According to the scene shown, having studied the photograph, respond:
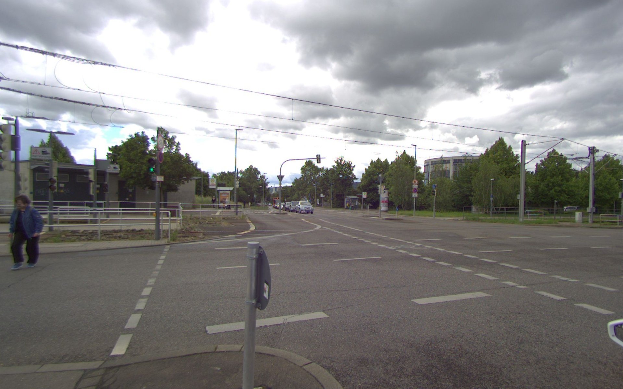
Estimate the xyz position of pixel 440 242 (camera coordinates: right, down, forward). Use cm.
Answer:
(488, 170, 1233)

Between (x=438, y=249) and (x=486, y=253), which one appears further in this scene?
(x=438, y=249)

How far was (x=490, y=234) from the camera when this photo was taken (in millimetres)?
15937

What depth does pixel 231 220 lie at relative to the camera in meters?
21.1

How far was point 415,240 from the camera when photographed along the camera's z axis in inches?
498

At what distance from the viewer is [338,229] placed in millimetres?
16902

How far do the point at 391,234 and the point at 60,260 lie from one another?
476 inches

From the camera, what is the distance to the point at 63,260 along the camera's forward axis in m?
7.53

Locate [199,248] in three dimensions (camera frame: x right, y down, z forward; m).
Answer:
(-3.45, 1.51, 9.65)

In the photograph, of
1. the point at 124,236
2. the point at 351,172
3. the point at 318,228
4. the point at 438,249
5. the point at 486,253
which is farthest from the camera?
the point at 351,172

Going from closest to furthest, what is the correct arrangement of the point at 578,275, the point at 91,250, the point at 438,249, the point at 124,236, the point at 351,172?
the point at 578,275 → the point at 91,250 → the point at 438,249 → the point at 124,236 → the point at 351,172

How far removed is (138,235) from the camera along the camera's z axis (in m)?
11.9

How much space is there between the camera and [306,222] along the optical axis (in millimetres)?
21696

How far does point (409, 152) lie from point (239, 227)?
5605cm

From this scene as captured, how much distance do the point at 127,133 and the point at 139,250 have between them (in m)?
23.3

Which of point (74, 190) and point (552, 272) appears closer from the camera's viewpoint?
point (552, 272)

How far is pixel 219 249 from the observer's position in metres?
9.60

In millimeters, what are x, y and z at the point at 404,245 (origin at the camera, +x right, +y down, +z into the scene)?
(3150, 1622, 11070)

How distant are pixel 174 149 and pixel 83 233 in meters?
19.4

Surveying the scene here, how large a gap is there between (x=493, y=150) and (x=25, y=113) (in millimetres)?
61475

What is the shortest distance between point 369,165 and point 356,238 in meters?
65.4

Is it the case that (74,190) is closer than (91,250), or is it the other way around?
(91,250)

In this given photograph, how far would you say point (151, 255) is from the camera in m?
8.50
